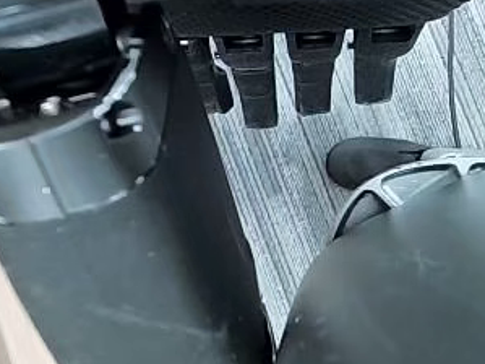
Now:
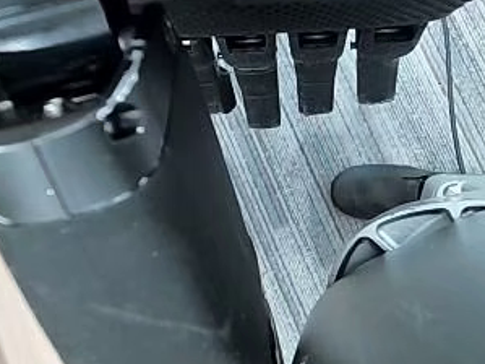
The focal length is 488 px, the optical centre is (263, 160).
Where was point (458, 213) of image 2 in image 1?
[465, 170]
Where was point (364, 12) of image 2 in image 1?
on the gripper
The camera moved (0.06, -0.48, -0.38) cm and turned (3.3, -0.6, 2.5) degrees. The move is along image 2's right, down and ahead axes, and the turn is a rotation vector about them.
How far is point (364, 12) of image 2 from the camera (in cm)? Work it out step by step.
In image 1: it moves with the camera, so can't triangulate
Depth ~ 7.5 cm
